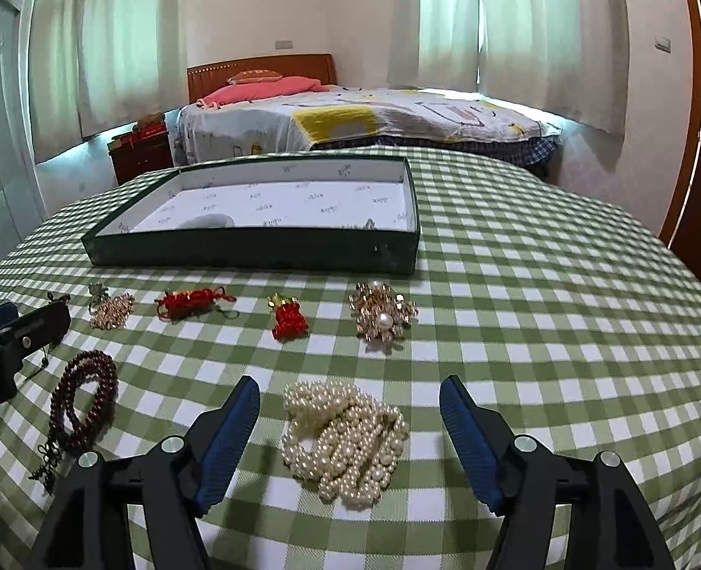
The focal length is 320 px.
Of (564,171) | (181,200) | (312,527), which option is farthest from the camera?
(564,171)

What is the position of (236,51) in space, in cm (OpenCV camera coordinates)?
(-97.0, -202.2, 202.8)

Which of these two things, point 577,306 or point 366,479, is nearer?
point 366,479

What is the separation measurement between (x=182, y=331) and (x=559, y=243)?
0.347 m

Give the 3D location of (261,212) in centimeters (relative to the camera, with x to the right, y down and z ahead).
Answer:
(-9.4, -7.7, 32.1)

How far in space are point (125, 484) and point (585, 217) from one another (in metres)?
0.501

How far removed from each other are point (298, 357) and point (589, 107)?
67.96 inches

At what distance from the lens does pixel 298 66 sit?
2.362 m

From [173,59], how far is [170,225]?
95.85 inches

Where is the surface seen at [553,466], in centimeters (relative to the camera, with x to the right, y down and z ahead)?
(5.2, 4.5, 5.8)

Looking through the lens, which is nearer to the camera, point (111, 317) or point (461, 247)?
point (111, 317)

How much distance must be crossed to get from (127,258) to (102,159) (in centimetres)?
254.4

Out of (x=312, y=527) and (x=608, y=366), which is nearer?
(x=312, y=527)

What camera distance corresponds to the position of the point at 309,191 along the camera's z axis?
366 mm

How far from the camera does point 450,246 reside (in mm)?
261

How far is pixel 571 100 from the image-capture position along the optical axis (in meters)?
1.091

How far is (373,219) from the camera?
299 millimetres

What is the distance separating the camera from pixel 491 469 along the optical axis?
0.065m

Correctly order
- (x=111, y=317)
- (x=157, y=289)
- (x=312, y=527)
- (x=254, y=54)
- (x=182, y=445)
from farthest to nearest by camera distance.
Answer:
1. (x=254, y=54)
2. (x=157, y=289)
3. (x=111, y=317)
4. (x=312, y=527)
5. (x=182, y=445)

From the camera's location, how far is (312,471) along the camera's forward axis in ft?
0.364

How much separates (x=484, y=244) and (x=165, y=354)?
266mm

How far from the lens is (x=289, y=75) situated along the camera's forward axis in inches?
92.86

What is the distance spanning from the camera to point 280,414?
13.8 cm
